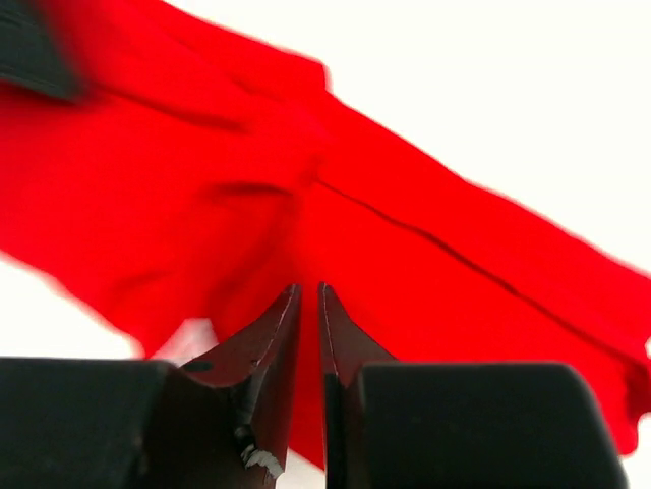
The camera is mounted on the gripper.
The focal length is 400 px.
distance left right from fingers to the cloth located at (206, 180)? 54 mm left
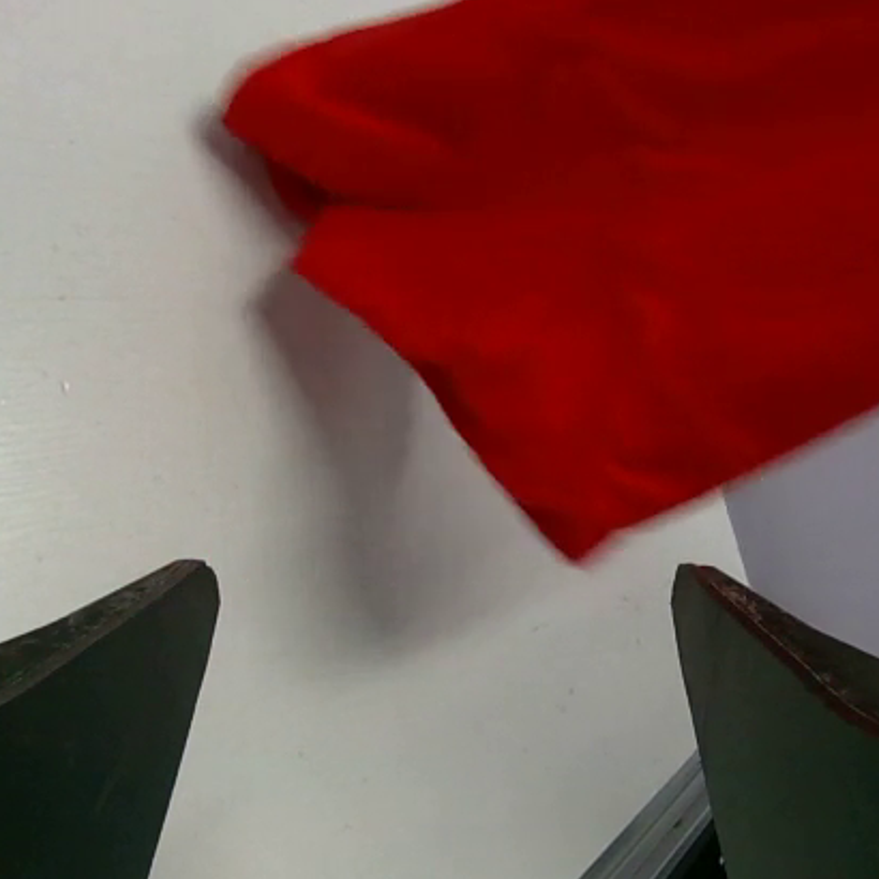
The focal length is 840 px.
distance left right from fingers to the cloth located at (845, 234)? 143 mm right
